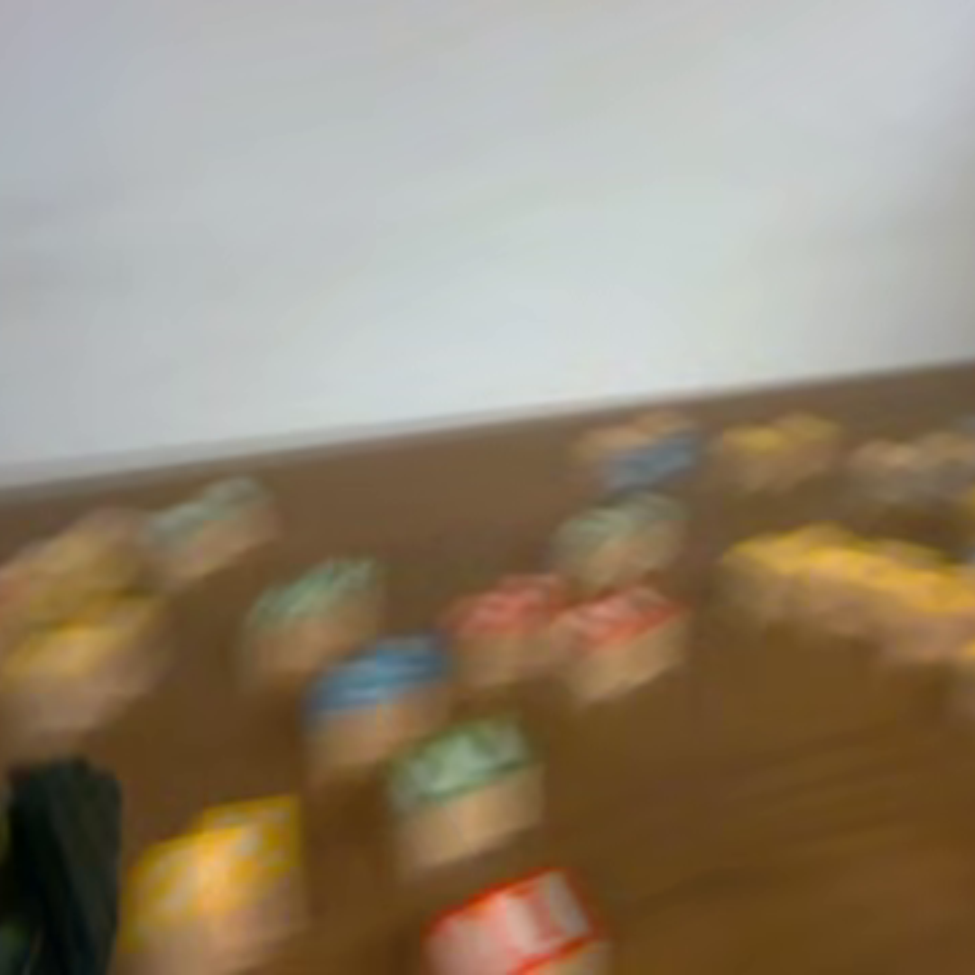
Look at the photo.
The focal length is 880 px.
Distance from the jaw tips to the block at (524, 930) along the approach axis?
[A] 17.7 centimeters [B] 12.5 centimeters
Answer: [B] 12.5 centimeters
How much left-right adjustment before the fingers are lined up with the block at (524, 930)?
Answer: Left 0.8 centimeters
